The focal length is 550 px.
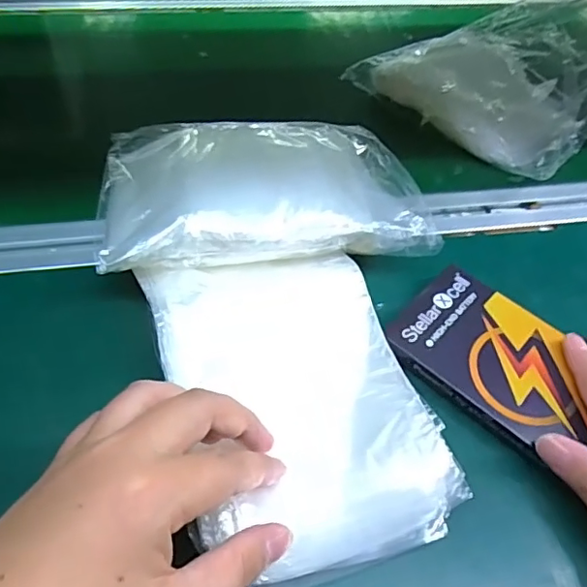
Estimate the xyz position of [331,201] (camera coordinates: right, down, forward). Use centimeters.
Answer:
(2.3, -5.5, 33.0)

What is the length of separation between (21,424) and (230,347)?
0.132 metres

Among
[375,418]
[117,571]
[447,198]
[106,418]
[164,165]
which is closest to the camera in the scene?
[117,571]

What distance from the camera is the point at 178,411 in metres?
0.213

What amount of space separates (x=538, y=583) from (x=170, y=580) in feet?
0.554

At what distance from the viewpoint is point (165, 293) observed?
305 mm

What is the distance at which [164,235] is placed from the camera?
302 mm

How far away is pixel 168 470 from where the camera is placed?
186mm

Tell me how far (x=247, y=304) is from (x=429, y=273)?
12.1cm

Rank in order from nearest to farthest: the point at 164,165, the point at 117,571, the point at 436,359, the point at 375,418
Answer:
the point at 117,571, the point at 375,418, the point at 436,359, the point at 164,165

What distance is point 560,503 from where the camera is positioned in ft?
0.871

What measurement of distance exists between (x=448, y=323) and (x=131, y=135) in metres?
0.249

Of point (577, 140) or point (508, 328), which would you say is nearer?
point (508, 328)

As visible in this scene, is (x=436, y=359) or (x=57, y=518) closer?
(x=57, y=518)

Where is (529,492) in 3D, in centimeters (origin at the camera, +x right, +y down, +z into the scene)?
(11.7, 9.8, 27.0)

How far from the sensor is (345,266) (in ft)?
1.080

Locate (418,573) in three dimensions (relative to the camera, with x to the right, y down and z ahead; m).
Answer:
(0.057, 0.127, 0.247)

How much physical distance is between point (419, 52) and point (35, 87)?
478 millimetres

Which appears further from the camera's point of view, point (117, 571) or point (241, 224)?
point (241, 224)

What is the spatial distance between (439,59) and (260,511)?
0.378 metres

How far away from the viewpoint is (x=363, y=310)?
316mm

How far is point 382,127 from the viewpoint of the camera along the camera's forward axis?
46.5cm

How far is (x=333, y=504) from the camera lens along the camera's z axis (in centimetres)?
24.7
